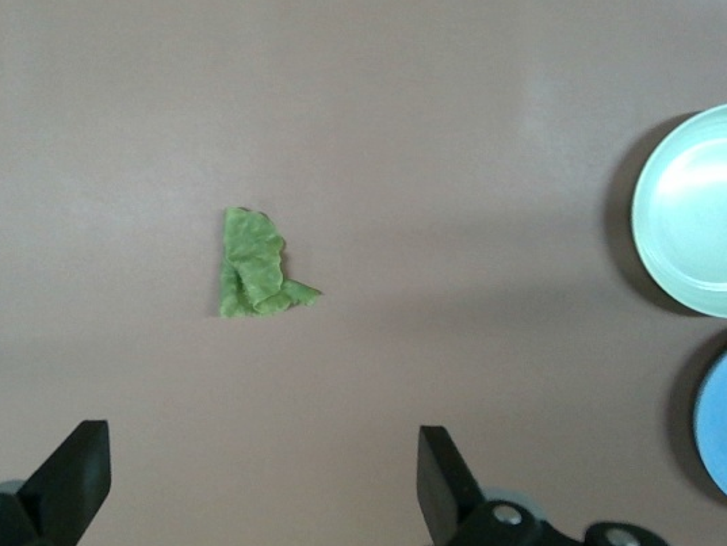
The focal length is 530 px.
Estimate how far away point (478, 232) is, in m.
0.513
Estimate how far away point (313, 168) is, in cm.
51.5
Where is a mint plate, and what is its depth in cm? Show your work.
Position in the image: (687, 213)
Opposite edges: (678, 125), (678, 301)
Apparent span = 301 - 125 = 176 px
True span ≈ 16.5 cm
Distance = focal length * true span / apparent span = 530 * 16.5 / 176 = 49.7 cm
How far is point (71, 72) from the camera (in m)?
0.519
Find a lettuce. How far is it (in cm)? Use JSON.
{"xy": [255, 266], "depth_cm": 50.6}
